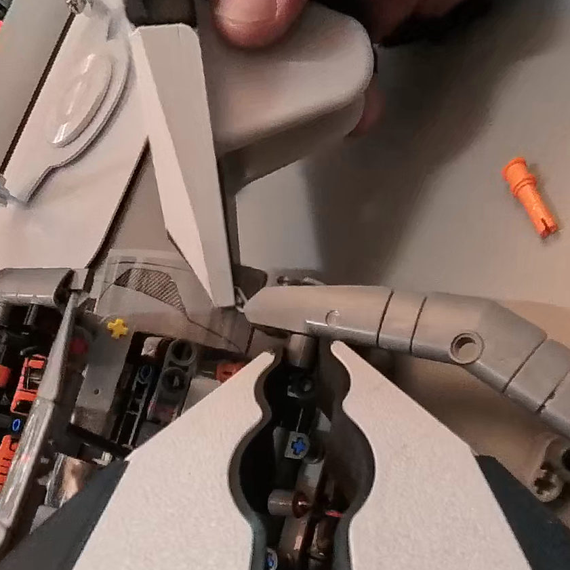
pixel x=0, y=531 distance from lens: 125 mm
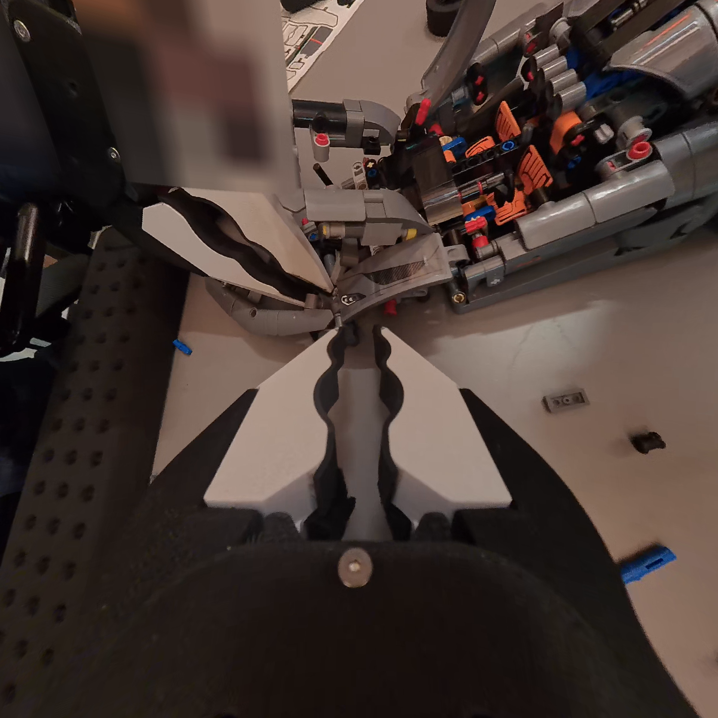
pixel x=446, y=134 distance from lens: 151 mm
